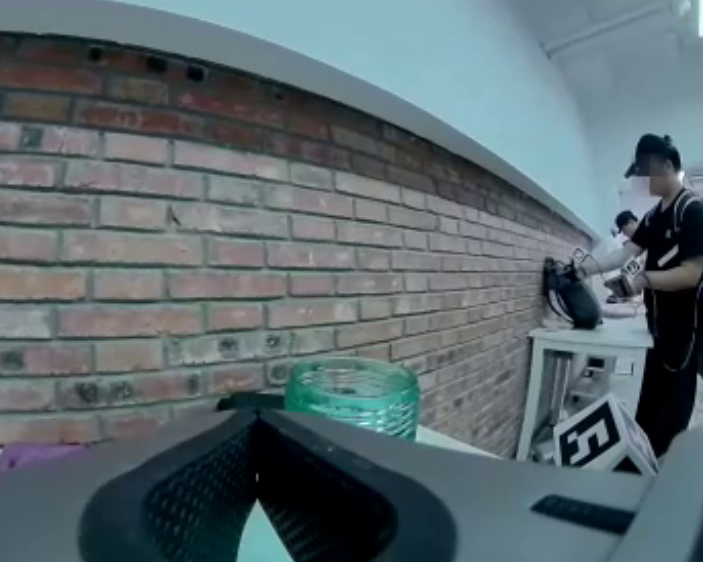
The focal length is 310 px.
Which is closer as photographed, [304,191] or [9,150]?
[9,150]

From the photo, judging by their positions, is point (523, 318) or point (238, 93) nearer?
point (238, 93)

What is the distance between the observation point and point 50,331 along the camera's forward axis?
1.036 ft

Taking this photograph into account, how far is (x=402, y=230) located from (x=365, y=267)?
17.9cm

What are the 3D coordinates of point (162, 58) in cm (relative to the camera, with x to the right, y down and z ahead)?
(-32.1, -42.1, 42.0)

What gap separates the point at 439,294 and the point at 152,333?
817 millimetres

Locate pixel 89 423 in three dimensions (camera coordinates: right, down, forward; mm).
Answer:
(-395, 242, 353)

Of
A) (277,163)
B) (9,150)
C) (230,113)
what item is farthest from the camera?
(277,163)

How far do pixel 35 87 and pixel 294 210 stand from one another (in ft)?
1.757

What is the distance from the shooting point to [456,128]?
2.691ft

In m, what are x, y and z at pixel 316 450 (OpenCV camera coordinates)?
(-0.008, 0.048, 0.083)

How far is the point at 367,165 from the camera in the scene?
779mm

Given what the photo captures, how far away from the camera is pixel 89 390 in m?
0.356

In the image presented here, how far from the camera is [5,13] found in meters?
0.164

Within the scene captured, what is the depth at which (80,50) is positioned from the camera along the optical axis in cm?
31.4

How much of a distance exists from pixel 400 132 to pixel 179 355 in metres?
0.826

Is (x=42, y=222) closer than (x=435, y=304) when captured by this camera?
Yes

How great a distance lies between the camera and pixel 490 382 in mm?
1310

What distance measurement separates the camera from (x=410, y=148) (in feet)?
2.982

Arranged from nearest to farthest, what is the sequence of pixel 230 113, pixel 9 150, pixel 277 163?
1. pixel 9 150
2. pixel 230 113
3. pixel 277 163

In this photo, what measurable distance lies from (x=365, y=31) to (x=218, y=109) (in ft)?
1.250

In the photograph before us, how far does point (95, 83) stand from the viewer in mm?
341

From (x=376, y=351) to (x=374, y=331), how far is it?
53 millimetres
